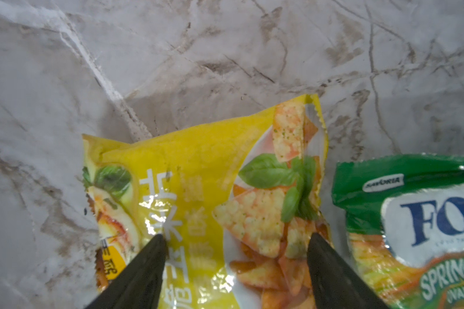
**Is the green packet at (433, 210) less or more of a hazard to an arm working on the left side of the view than to one on the right?
a. more b. less**
b

**If the wrist camera were rolled a half turn about its viewing axis before the shot, which side of the green packet at (433, 210) would the yellow packet at (219, 185) appear on, right or left?
a. left b. right**
b

